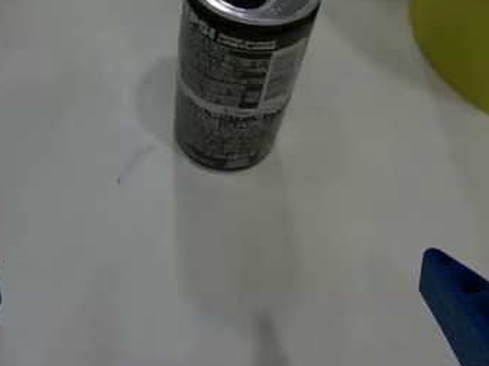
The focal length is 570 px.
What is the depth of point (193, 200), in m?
0.267
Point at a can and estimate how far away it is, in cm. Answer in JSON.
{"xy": [248, 18], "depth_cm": 19.8}
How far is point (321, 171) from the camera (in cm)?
28.5
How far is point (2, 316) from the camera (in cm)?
22.5
